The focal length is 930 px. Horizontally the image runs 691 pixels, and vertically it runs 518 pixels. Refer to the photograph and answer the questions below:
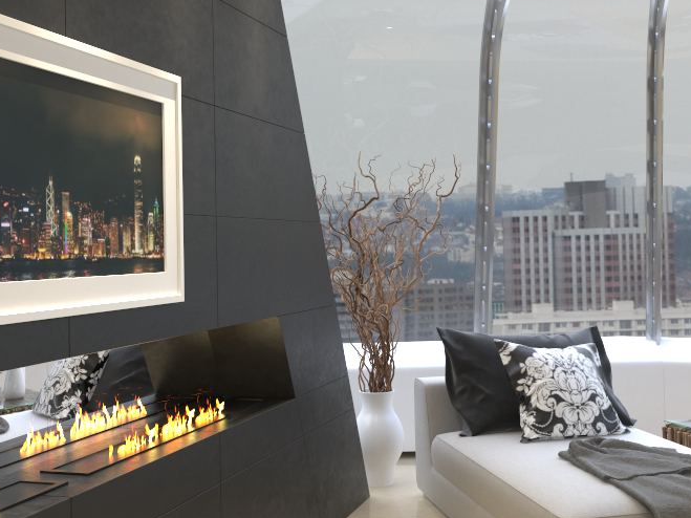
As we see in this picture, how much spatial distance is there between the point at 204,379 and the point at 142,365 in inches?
22.4

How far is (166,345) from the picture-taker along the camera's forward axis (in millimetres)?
4013

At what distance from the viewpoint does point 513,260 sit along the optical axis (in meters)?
6.78

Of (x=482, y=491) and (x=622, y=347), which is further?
(x=622, y=347)

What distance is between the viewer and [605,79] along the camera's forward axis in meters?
6.39

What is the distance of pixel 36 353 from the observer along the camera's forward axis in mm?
2586

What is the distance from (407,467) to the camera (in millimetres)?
6227

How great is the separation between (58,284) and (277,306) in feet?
5.40

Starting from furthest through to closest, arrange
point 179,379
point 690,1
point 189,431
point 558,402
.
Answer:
point 690,1
point 558,402
point 179,379
point 189,431

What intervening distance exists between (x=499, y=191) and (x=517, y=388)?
6.80 feet

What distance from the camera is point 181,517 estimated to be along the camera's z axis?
336 centimetres

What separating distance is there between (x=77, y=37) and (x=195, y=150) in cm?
79

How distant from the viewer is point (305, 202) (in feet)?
15.0

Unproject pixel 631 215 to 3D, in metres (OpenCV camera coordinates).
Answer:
(2.08, -0.32, 6.69)

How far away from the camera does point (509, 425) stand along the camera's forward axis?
4992 mm

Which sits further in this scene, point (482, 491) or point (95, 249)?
point (482, 491)

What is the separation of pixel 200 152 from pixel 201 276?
47cm

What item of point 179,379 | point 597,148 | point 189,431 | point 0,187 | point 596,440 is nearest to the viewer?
point 0,187

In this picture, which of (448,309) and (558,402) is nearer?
(558,402)

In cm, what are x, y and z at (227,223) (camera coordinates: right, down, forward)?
(-47, -14, 374)

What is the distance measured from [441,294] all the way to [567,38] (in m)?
2.03

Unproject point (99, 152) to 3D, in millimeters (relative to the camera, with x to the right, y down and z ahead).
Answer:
(-757, -328, 2868)

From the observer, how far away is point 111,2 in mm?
2951
